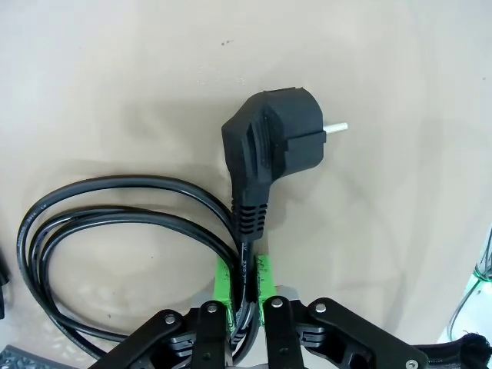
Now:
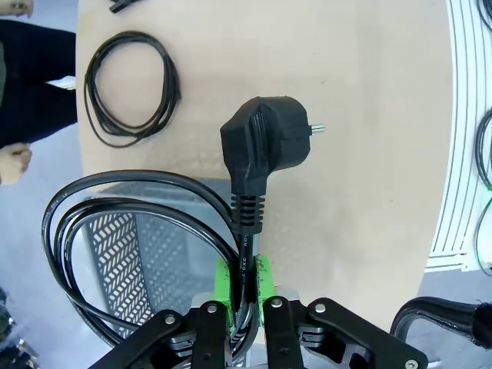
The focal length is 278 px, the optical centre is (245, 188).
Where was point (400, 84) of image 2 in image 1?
[414, 246]
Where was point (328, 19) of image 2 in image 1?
hidden
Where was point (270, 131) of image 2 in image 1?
moved
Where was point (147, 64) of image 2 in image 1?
out of view
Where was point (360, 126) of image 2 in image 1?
hidden
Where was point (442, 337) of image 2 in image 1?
hidden
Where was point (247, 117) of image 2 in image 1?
on the gripper
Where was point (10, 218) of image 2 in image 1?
out of view
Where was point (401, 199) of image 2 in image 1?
out of view
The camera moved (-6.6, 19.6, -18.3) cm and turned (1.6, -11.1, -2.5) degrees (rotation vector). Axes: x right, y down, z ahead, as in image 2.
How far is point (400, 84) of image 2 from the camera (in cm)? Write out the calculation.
Match in image 1: (414, 246)
Lens distortion: too large to triangulate
Estimated depth ≈ 32.6 cm
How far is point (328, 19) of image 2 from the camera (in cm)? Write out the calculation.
Match in image 1: hidden, so can't triangulate
Estimated depth ≈ 31.4 cm
